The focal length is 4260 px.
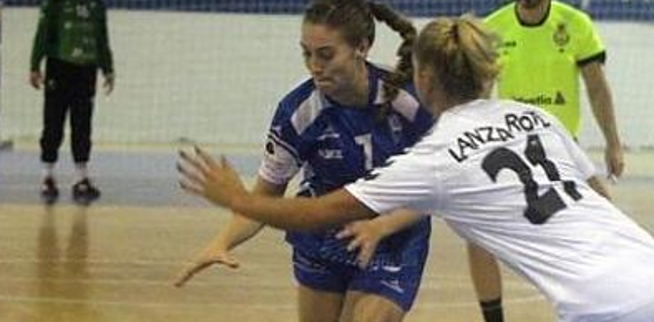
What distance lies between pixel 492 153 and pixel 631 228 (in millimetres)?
491

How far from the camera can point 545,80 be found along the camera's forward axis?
20.4 m

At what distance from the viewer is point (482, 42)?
1133cm

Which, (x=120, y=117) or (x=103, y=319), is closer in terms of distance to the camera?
(x=103, y=319)

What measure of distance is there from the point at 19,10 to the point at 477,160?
123 feet

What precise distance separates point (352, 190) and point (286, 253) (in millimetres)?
19184

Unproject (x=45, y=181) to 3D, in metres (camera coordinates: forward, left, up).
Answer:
(36.66, 2.42, -0.18)

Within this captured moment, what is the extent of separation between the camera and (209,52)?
162 ft

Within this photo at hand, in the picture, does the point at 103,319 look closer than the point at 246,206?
No

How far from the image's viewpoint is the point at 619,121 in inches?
1996

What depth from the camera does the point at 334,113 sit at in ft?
44.0

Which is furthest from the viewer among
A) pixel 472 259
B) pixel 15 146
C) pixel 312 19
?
pixel 15 146

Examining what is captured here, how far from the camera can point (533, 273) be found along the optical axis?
1120 cm

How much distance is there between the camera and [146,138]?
4930 cm

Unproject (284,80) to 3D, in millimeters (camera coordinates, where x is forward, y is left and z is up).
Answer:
(49727, 493, 938)

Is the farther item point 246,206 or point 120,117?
point 120,117

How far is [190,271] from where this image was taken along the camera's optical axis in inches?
494

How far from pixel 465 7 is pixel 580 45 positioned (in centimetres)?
2973

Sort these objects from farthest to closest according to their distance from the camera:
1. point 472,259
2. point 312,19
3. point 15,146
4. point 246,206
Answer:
point 15,146, point 472,259, point 312,19, point 246,206

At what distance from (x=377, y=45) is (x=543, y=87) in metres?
30.0

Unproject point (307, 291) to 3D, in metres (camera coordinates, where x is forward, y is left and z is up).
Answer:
(13.71, 0.06, -0.42)

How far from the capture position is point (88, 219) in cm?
3317

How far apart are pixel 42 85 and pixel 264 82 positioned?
38.1 ft
